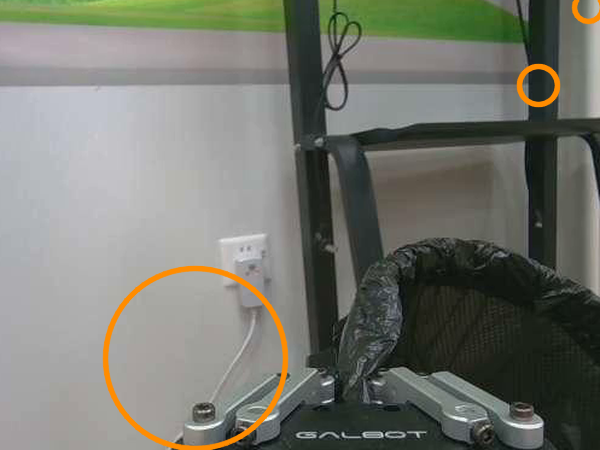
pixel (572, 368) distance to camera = 27.3 centimeters
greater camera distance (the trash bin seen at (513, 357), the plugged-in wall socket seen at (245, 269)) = the plugged-in wall socket
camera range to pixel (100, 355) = 77.3 centimeters
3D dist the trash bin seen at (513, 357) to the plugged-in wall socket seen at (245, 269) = 58.1 centimeters
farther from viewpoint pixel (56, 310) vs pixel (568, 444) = pixel (56, 310)
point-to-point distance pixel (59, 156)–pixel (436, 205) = 69.9 centimeters
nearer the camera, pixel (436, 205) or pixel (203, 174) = pixel (203, 174)
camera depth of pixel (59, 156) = 73.2 centimeters
